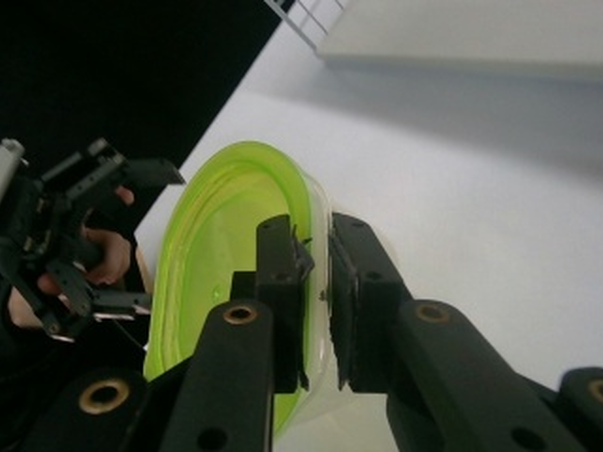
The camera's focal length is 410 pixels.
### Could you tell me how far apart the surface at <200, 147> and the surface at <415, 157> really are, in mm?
Close to 303 mm.

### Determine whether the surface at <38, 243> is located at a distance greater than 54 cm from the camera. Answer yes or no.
no

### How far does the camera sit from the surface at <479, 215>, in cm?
Maybe 19.2 cm.

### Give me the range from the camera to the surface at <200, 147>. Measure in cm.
The depth is 47.1 cm.

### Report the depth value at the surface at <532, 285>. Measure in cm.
It's 16.3 cm away.

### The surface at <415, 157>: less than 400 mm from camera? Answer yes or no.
yes

